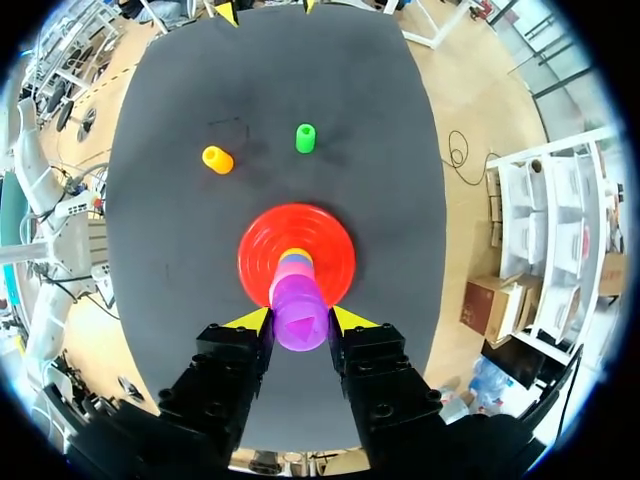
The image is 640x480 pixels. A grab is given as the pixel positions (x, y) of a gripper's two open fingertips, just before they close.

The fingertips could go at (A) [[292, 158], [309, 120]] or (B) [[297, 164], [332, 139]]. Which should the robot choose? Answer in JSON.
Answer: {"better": "A", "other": "slips"}

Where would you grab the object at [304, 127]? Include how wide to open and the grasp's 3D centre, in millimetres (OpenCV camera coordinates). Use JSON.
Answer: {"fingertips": [[289, 141], [321, 141]], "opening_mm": 46, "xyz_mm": [-4, -132, 282]}

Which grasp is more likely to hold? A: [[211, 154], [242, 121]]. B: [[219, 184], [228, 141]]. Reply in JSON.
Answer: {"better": "B", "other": "finger_hits_object"}

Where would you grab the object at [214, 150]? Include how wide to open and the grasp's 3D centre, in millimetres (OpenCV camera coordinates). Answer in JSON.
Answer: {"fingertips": [[211, 176], [230, 147]], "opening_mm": 50, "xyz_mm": [-129, -106, 280]}

